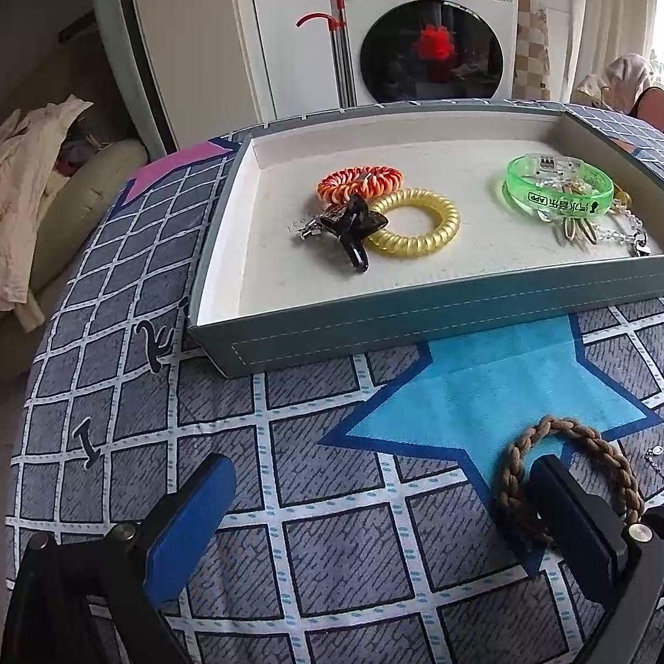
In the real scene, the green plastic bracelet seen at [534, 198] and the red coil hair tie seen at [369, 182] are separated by 96mm, point to point.
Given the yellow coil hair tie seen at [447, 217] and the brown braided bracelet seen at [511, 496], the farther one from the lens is the yellow coil hair tie.
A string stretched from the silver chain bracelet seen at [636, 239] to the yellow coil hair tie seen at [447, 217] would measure 127mm.
